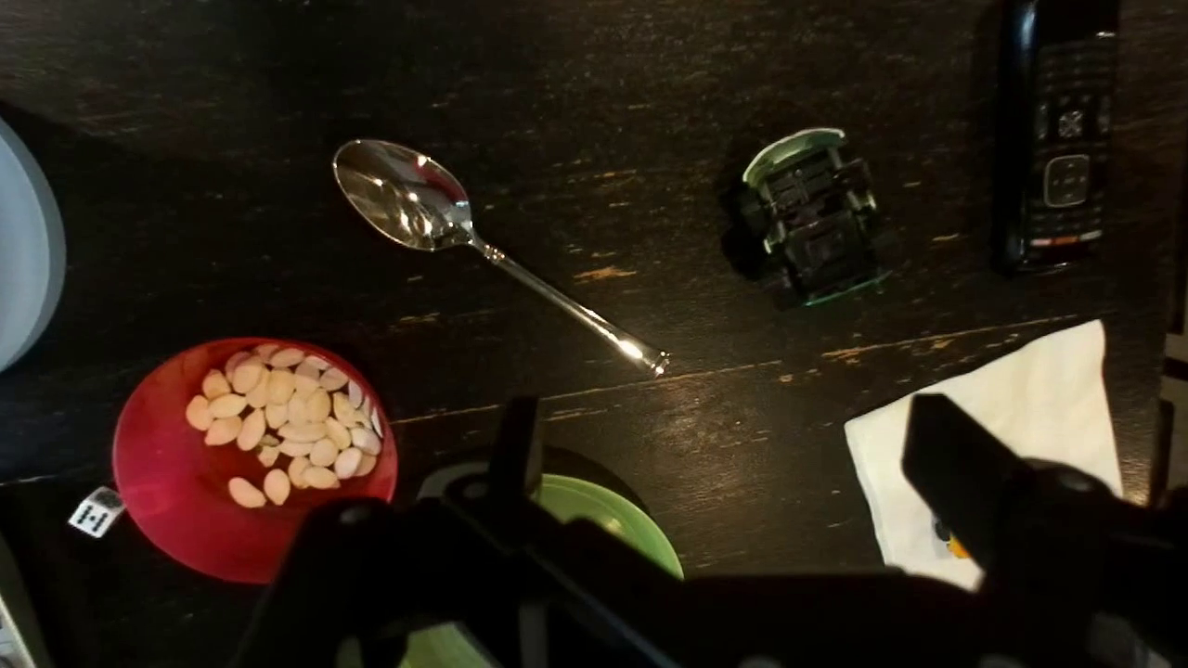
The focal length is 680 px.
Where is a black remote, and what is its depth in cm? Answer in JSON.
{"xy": [1058, 57], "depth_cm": 34.0}
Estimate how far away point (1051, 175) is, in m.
0.355
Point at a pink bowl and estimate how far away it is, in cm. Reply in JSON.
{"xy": [225, 539], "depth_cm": 34.3}
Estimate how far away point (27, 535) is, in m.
0.349
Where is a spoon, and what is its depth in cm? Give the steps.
Pixel: (402, 191)
Edge pixels: (338, 150), (665, 368)
Span in pixels = √((665 - 338)² + (368 - 150)²) = 393 px
Physical span ≈ 19.6 cm
Distance = focal length · physical span / span in pixels = 680 · 19.6 / 393 = 33.9 cm
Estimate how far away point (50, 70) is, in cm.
30.1
